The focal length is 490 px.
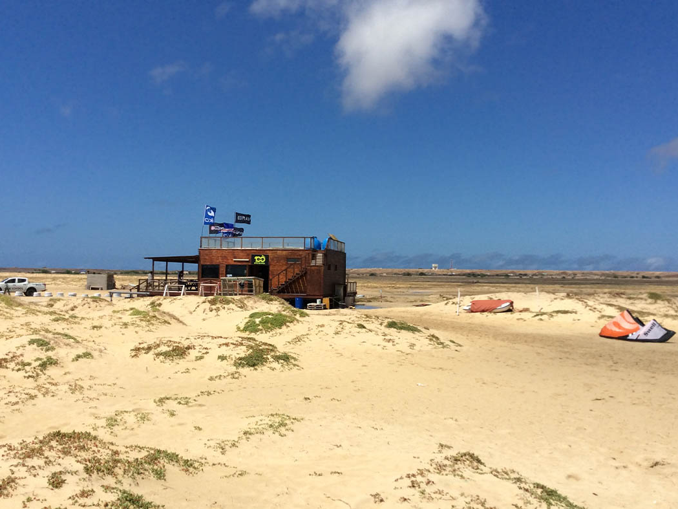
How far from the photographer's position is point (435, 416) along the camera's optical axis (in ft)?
37.7

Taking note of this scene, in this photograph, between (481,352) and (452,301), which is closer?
(481,352)

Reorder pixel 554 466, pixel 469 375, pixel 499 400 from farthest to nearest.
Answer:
pixel 469 375 → pixel 499 400 → pixel 554 466

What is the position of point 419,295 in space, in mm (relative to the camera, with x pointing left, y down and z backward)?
(-10635, 5536, -64860)

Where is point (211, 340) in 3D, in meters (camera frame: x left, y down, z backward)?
(4.57, 3.08, -17.23)

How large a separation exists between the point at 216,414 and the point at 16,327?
1019 centimetres

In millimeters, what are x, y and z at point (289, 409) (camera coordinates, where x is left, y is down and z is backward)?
(1150, 3609, -11305)

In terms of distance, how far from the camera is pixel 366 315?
26.7 metres

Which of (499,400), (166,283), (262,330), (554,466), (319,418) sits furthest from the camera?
(166,283)

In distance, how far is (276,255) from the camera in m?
38.2

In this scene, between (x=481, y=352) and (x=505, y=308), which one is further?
(x=505, y=308)

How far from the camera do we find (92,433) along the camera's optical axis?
850 cm

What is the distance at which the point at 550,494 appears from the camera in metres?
7.30

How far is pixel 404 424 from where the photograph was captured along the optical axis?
10.7 metres

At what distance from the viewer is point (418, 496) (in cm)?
672

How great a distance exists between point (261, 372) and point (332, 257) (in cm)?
2549

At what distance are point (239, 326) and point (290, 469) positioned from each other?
47.7 feet

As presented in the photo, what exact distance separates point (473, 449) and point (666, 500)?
301 centimetres

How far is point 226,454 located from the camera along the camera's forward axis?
26.6ft

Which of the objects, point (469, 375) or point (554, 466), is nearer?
point (554, 466)

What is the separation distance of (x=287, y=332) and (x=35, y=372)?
9895mm

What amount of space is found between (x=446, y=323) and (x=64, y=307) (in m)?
23.0

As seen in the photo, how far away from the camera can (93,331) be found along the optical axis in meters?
17.7
